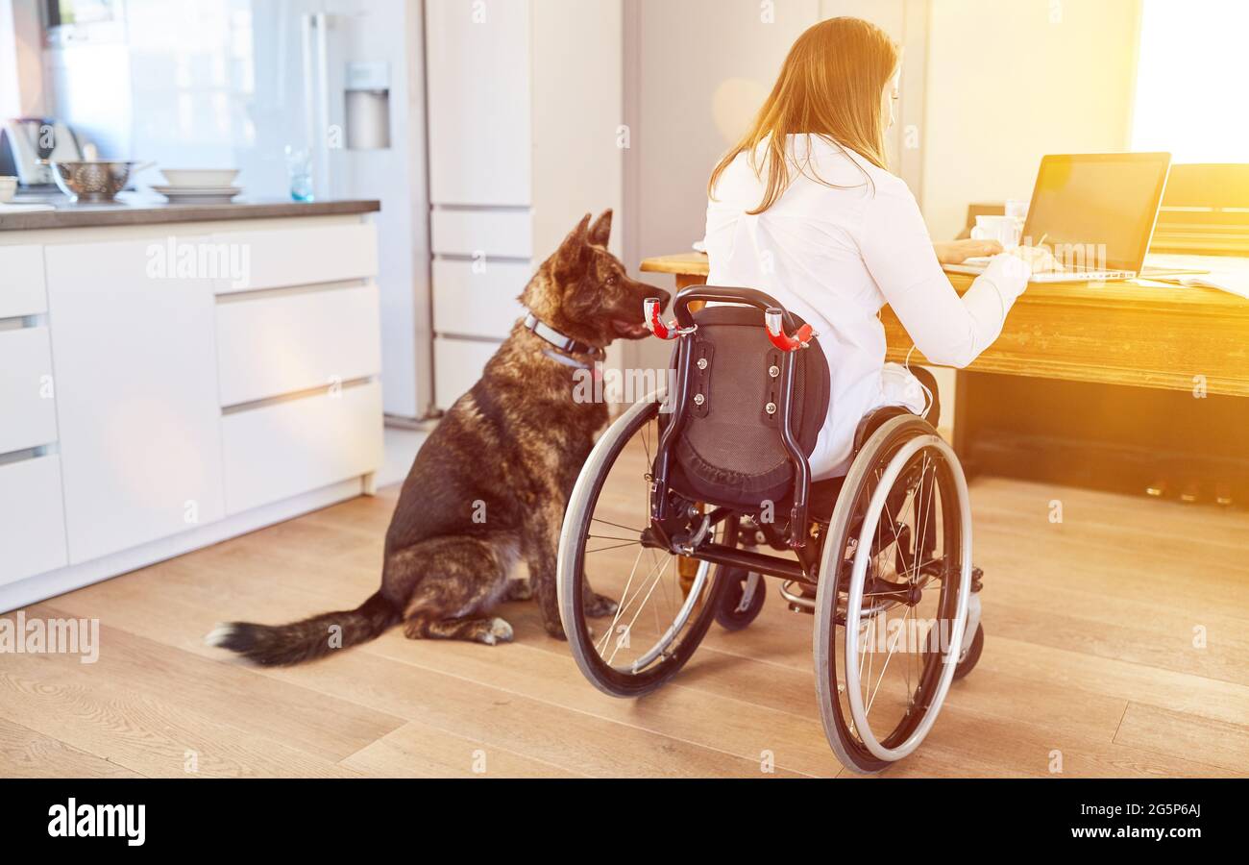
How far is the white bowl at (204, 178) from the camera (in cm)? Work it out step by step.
Edge pixels: (162, 177), (237, 177)
Physical span ≈ 22.0 cm
Span in the image = 237 - 162 = 75 px
Focal length ≈ 1120 px
Distance = focal length · physical span / span in the image = 1120 · 22.0 / 75 = 328.5 cm
